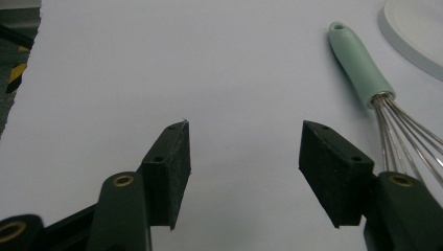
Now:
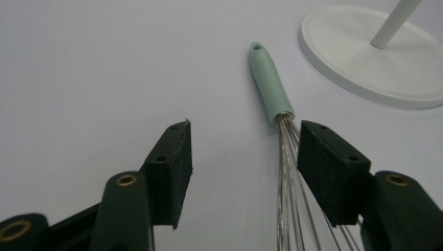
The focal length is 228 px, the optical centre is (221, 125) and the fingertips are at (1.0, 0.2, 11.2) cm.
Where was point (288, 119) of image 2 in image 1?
[390, 100]
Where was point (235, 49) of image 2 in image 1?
[311, 30]
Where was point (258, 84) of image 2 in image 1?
[343, 64]
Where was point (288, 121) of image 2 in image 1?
[391, 102]
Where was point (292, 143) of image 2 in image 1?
[397, 125]
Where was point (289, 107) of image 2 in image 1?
[388, 87]
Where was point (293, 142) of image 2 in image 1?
[399, 124]
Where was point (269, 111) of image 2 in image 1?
[361, 92]
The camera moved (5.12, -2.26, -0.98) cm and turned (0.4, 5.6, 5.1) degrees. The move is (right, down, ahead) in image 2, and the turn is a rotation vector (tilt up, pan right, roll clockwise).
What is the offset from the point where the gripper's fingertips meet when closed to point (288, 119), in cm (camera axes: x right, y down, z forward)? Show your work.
Match in image 1: (390, 100)
Lens distortion: small
Corrected for the turn = (390, 100) rotated by (-0.4, -5.6, -5.1) degrees = (355, 90)
Disparity in x = 355 − 288 = 67 px
Pixels from centre = 355 − 221 = 134 px
Depth = (focal length × move right − pixels from centre × move ahead) ÷ disparity = (228 × 5.12 − 134 × (-0.98)) ÷ 67 = (1167.36 − (-131.32)) ÷ 67 = 1298.68 ÷ 67 = 19.4 cm
Right of the camera = (x − centre x) × depth ÷ focal length = (288 − 221) × 19.4 ÷ 228 = 5.7 cm
Down from the camera = (y − centre y) × depth ÷ focal length = (119 − 125) × 19.4 ÷ 228 = -0.5 cm
Offset = (right, down, depth) − fingertips = (5.7, -0.5, 19.4) − (1.0, 0.2, 11.2) = (4.7, -0.7, 8.2) cm
Is that point where the fingertips would close? no
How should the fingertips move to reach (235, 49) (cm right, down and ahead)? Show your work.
Match in image 1: (311, 30)
Lens distortion: small
Corrected for the turn = (311, 30) rotated by (-0.4, -5.6, -5.1) degrees = (278, 28)
Disparity in x = 278 − 235 = 43 px
Pixels from centre = 278 − 221 = 57 px
Depth = (focal length × move right − pixels from centre × move ahead) ÷ disparity = (228 × 5.12 − 57 × (-0.98)) ÷ 43 = (1167.36 − (-55.86)) ÷ 43 = 1223.22 ÷ 43 = 28.4 cm
Right of the camera = (x − centre x) × depth ÷ focal length = (235 − 221) × 28.4 ÷ 228 = 1.7 cm
Down from the camera = (y − centre y) × depth ÷ focal length = (49 − 125) × 28.4 ÷ 228 = -9.5 cm
Offset = (right, down, depth) − fingertips = (1.7, -9.5, 28.4) − (1.0, 0.2, 11.2) = (0.7, -9.7, 17.2) cm
Is that point where the fingertips would close? no
